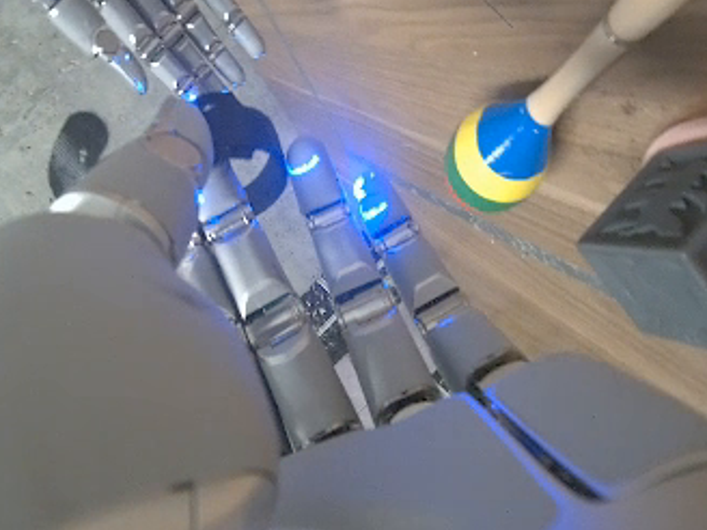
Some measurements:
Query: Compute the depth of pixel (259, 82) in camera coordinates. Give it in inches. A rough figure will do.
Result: Maybe 32 inches.
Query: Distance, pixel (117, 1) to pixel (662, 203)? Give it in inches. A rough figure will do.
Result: 13 inches or so.
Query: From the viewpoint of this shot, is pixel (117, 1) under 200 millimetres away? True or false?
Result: False
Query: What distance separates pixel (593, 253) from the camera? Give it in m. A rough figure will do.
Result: The camera is 0.21 metres from pixel (593, 253).
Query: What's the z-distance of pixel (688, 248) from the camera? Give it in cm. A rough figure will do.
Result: It's 17 centimetres away.
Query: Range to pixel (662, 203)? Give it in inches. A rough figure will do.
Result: Somewhere near 8 inches.
